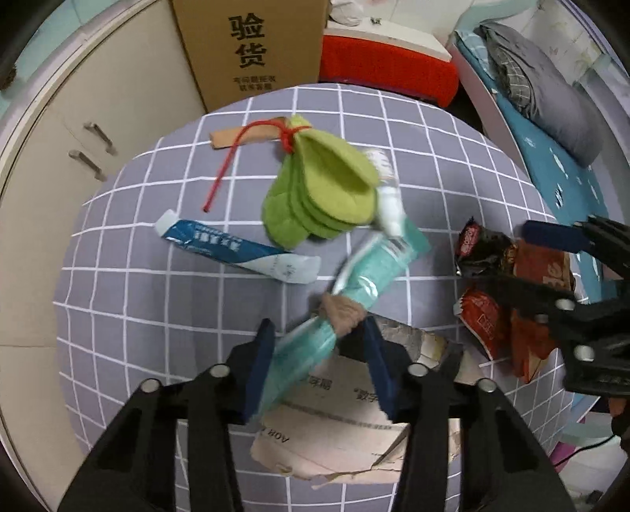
Any round table in view?
Yes.
What is the distance between the camera and the teal tube at (354, 284) in cm? Not visible? Then just say 'absent'.
12.8 cm.
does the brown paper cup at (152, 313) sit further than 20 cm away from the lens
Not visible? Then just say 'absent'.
absent
In this picture, how far from the camera is the point at (345, 81) in cm?
98.0 cm.
